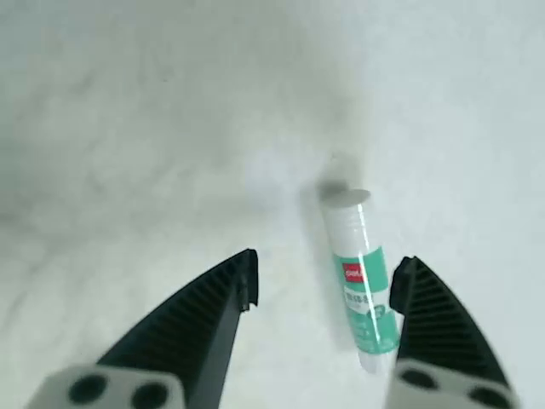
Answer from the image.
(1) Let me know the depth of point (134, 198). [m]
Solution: Seen from the camera, point (134, 198) lies at a depth of 0.150 metres.
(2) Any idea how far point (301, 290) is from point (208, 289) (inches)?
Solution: As the crow flies, point (301, 290) to point (208, 289) is 2.8 inches.
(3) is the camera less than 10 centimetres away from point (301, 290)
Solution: no
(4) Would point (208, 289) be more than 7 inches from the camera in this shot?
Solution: no
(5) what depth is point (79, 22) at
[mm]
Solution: From the viewpoint of this photo, point (79, 22) is 132 millimetres away.
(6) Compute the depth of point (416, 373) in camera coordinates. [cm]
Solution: The range from the camera to point (416, 373) is 7.7 centimetres.
